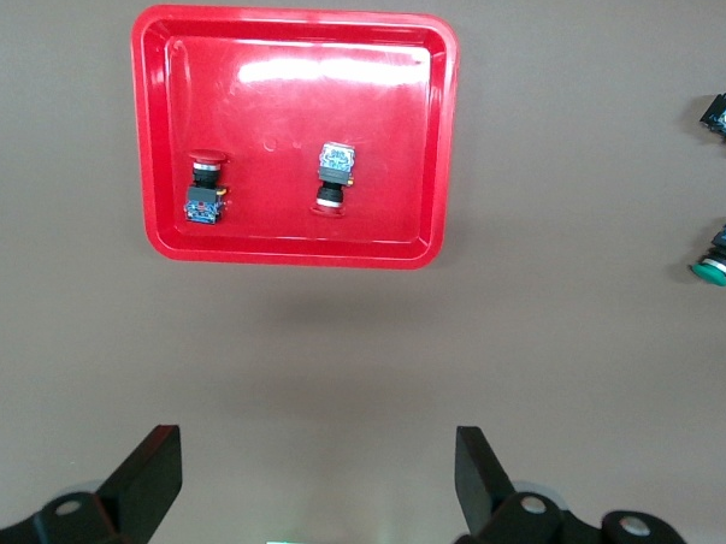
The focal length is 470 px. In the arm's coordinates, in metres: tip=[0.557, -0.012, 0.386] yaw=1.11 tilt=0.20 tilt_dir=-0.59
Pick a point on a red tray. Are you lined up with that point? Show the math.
Red tray: pixel (258, 86)
Going straight down, the gripper lands at: (348, 216)
Error right in the image ≈ -0.095 m
Error up in the image ≈ 0.145 m
Image right, in the arm's axes = (cos(yaw), sin(yaw)) = (cos(1.11), sin(1.11)) = (0.445, 0.896)
Image up, in the arm's axes = (-sin(yaw), cos(yaw)) = (-0.896, 0.445)
Move = error right × image right + error up × image up = -0.095 × (0.445, 0.896) + 0.145 × (-0.896, 0.445) = (-0.172, -0.021) m
Target = tip + move = (0.557, -0.012) + (-0.172, -0.021) = (0.385, -0.033) m
Distance to move = √((-0.172)² + (-0.021)²) = 0.173 m
Lined up (within 0.02 m)? 0.173 ≥ 0.02, so no
